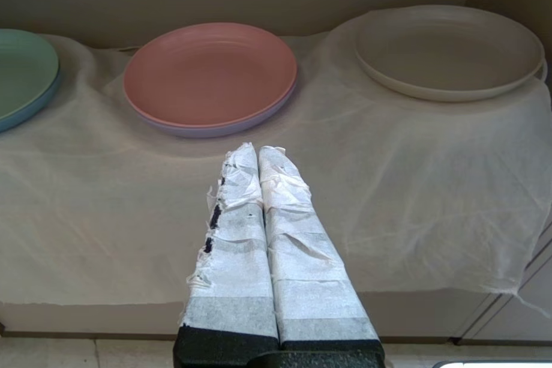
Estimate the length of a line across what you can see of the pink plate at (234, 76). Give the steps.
Real span: about 19.2 cm
Edges: (124, 91), (297, 69)
Span in the image = sqrt((297 - 124)^2 + (91 - 69)^2) = 174 px
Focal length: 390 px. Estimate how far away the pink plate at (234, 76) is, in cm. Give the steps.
Depth = focal length * real span / span in the image = 390 * 19.2 / 174 = 43.0 cm
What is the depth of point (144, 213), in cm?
40.1
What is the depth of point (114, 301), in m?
0.526
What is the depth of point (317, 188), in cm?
38.6
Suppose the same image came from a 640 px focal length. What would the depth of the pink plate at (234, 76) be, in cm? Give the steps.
Depth = focal length * real span / span in the image = 640 * 19.2 / 174 = 70.6 cm
